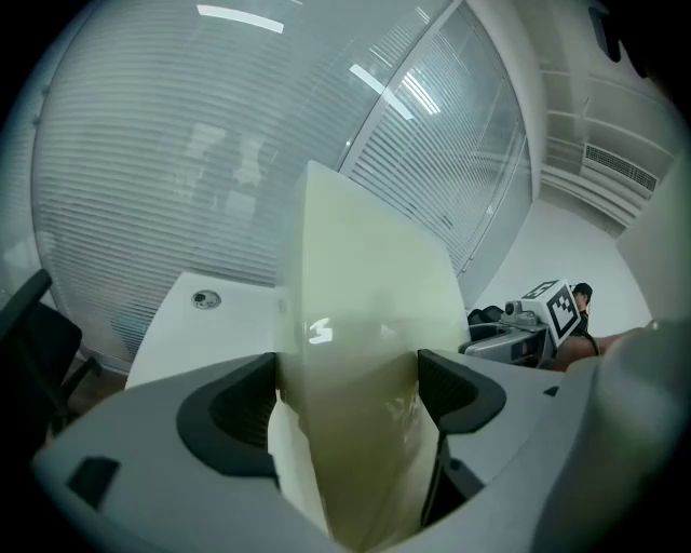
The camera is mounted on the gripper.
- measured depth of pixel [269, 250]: 449 millimeters.
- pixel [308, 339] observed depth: 65 millimeters.
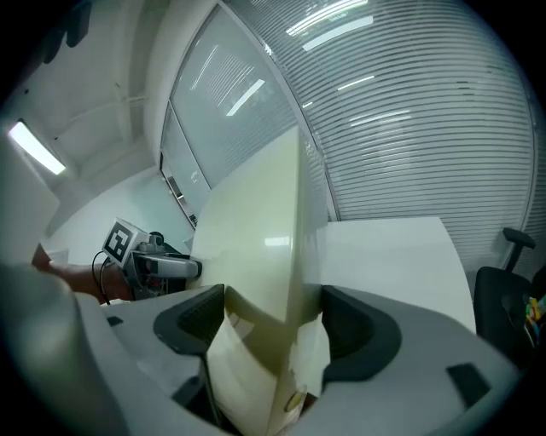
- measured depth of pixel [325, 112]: 408 millimeters.
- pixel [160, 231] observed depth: 2202 millimeters.
